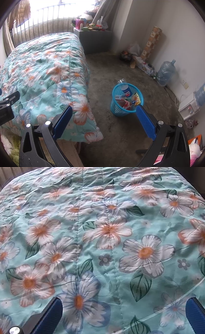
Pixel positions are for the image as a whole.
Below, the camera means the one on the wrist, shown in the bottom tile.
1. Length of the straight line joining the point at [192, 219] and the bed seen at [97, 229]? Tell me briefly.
Somewhere around 14.8 cm.
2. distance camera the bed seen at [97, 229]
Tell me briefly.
Around 23.0 cm.
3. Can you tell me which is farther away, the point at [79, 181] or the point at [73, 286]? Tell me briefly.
The point at [79, 181], I'd say.
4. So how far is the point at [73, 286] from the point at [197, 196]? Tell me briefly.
roughly 27.9 cm
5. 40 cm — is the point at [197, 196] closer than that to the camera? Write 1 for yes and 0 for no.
1
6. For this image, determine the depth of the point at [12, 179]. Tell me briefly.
Maybe 199.7 cm.
